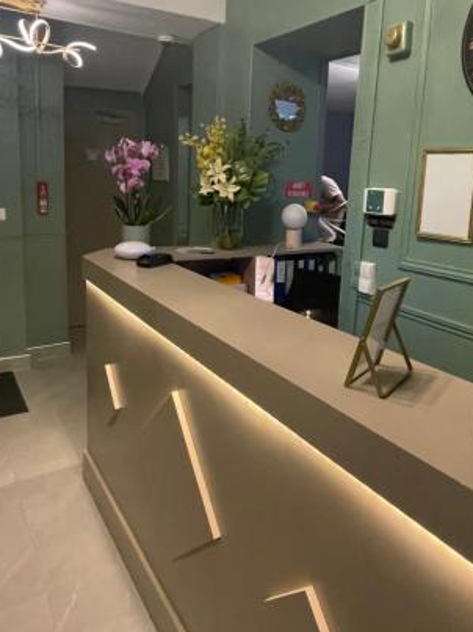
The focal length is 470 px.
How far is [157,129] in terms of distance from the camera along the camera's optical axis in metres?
4.55

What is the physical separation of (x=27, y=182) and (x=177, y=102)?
1.43 meters

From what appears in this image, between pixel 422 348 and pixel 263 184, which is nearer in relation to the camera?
pixel 422 348

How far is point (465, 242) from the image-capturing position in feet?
5.67

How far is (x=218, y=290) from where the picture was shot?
172cm

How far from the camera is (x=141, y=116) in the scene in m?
4.84

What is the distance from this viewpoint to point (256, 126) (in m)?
2.87

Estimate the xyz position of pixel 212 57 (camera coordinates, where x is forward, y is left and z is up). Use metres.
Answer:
(3.13, 0.16, 1.82)

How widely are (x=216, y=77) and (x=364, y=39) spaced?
1.37 metres

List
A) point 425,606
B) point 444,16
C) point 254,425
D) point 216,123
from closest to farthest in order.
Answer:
point 425,606 < point 254,425 < point 444,16 < point 216,123

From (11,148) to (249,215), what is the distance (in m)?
2.00

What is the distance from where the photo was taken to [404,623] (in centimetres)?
82

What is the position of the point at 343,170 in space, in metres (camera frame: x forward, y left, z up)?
(7.43, -1.79, 2.45)

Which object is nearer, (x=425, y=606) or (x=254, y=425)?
(x=425, y=606)

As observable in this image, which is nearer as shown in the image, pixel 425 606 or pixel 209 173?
pixel 425 606

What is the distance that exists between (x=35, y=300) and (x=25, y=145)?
1268mm

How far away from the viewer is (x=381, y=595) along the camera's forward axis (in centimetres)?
86

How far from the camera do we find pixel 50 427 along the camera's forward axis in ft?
10.8

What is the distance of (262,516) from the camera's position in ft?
3.92

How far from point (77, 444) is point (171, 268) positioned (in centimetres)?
157

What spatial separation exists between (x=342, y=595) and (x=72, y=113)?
4760mm

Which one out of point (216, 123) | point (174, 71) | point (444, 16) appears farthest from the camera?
point (174, 71)

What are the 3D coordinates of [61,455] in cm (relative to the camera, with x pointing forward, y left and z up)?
(298, 99, -77)
